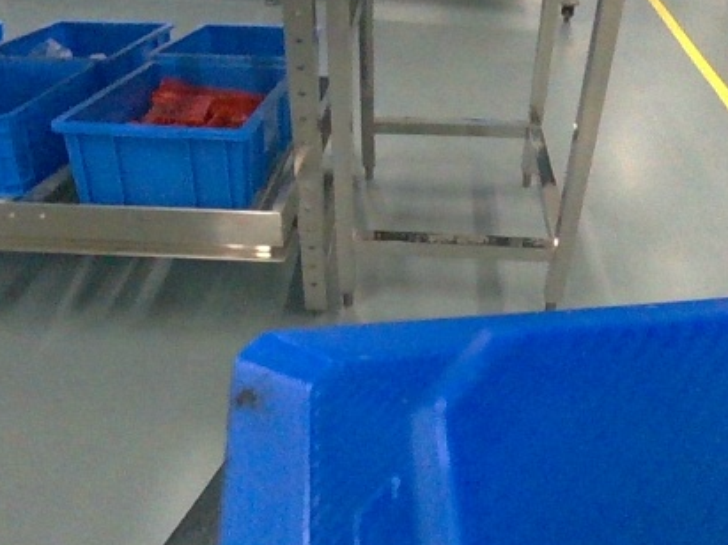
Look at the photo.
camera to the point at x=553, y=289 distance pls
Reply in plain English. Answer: About 157 cm from the camera.
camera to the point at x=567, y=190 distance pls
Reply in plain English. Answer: About 142 cm from the camera.
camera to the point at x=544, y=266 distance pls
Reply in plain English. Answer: About 178 cm from the camera.
